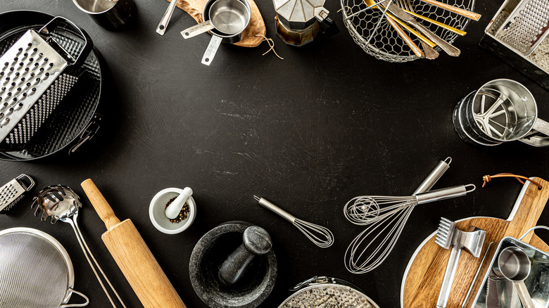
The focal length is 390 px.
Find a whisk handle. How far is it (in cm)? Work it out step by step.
Position in the image: (444, 193)
Endpoints: (417, 199), (475, 187)
Apparent span = √((475 - 417)² + (199 - 187)²) = 59 px
Real span ≈ 9.6 cm
Depth = focal length · real span / apparent span = 390 · 9.6 / 59 = 63.5 cm
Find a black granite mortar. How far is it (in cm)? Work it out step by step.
Position in the image: (215, 259)
Endpoints: (198, 241), (262, 300)
Apparent span = √((262 - 198)² + (300 - 241)²) = 87 px
Real span ≈ 13.4 cm
Depth = focal length · real span / apparent span = 390 · 13.4 / 87 = 60.1 cm
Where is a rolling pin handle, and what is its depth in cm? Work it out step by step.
Position in the image: (100, 204)
Endpoints: (84, 181), (115, 226)
Apparent span = √((115 - 84)² + (226 - 181)²) = 55 px
Real span ≈ 8.6 cm
Depth = focal length · real span / apparent span = 390 · 8.6 / 55 = 61.0 cm
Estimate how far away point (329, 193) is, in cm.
65.4
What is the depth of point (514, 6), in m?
0.646
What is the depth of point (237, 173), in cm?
65.6
